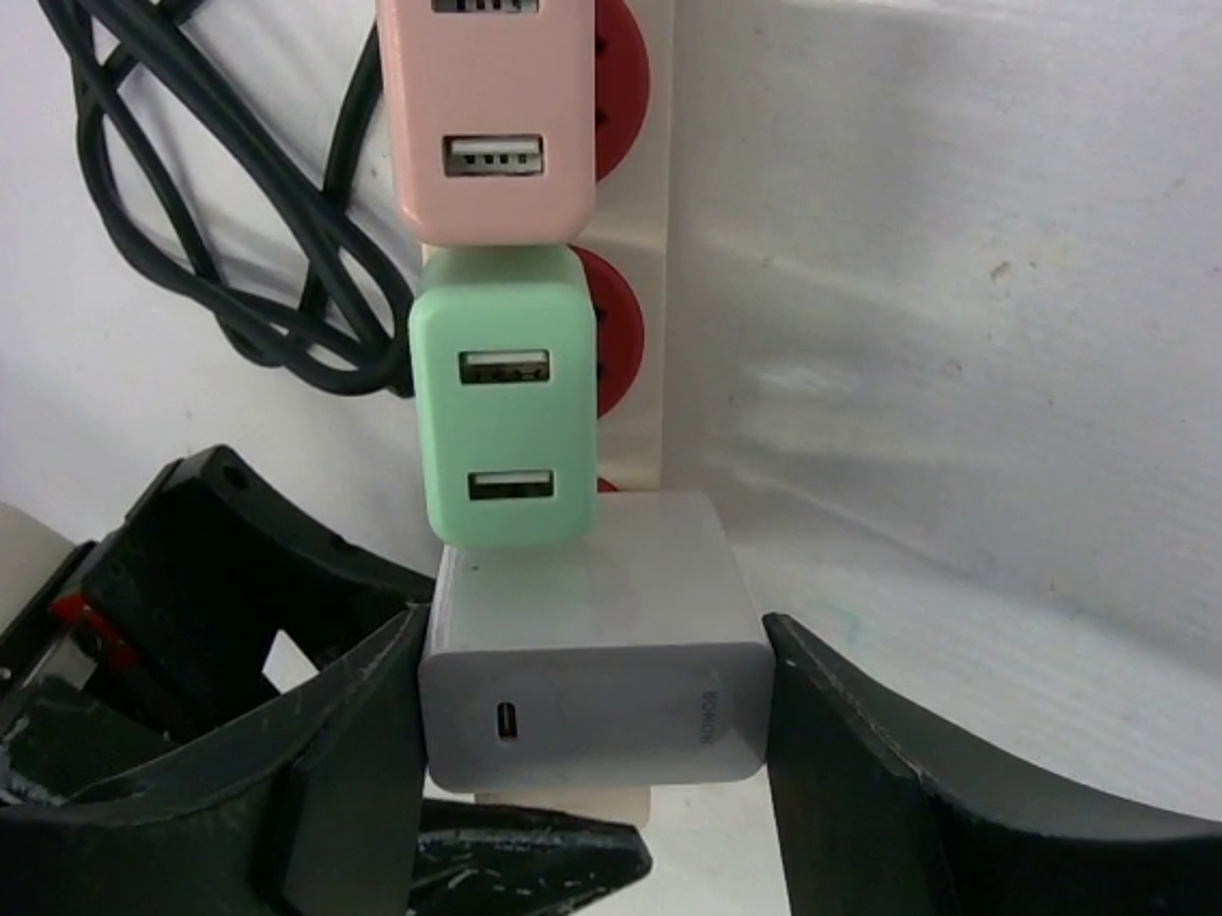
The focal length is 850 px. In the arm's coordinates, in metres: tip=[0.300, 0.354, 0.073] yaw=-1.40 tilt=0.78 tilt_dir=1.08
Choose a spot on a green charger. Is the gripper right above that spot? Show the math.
Green charger: pixel (501, 324)
Where the gripper would land: (599, 632)
Error right in the image: about -0.003 m
Error up in the image: about 0.056 m
Image right, in the arm's axes = (cos(yaw), sin(yaw)) = (cos(-1.40), sin(-1.40)) = (0.170, -0.985)
Image up, in the arm's axes = (-sin(yaw), cos(yaw)) = (0.985, 0.170)
Move = error right * image right + error up * image up = -0.003 * (0.170, -0.985) + 0.056 * (0.985, 0.170) = (0.055, 0.012) m
Target = tip + move = (0.300, 0.354) + (0.055, 0.012) = (0.355, 0.366) m
Length of the move = sqrt(0.055^2 + 0.012^2) = 0.056 m
Lined up (within 0.02 m)? 0.056 >= 0.02, so no
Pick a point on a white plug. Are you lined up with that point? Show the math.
White plug: pixel (602, 658)
Where the gripper would land: (599, 632)
Error right in the image: about 0.015 m
Error up in the image: about 0.011 m (as if seen from straight overhead; perspective puts the point's pixel below the landing spot)
Image right, in the arm's axes = (cos(yaw), sin(yaw)) = (cos(-1.40), sin(-1.40)) = (0.170, -0.985)
Image up, in the arm's axes = (-sin(yaw), cos(yaw)) = (0.985, 0.170)
Move = error right * image right + error up * image up = 0.015 * (0.170, -0.985) + 0.011 * (0.985, 0.170) = (0.013, -0.013) m
Target = tip + move = (0.300, 0.354) + (0.013, -0.013) = (0.313, 0.341) m
Length of the move = sqrt(0.013^2 + (-0.013)^2) = 0.018 m
Lined up (within 0.02 m)? 0.018 < 0.02, so yes
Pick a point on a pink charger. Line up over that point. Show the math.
Pink charger: pixel (488, 76)
Where the gripper would land: (599, 632)
Error right in the image: about -0.005 m
Error up in the image: about 0.086 m
Image right, in the arm's axes = (cos(yaw), sin(yaw)) = (cos(-1.40), sin(-1.40)) = (0.170, -0.985)
Image up, in the arm's axes = (-sin(yaw), cos(yaw)) = (0.985, 0.170)
Move = error right * image right + error up * image up = -0.005 * (0.170, -0.985) + 0.086 * (0.985, 0.170) = (0.084, 0.020) m
Target = tip + move = (0.300, 0.354) + (0.084, 0.020) = (0.384, 0.374) m
Length of the move = sqrt(0.084^2 + 0.020^2) = 0.086 m
Lined up already (within 0.02 m)? 0.086 >= 0.02, so no
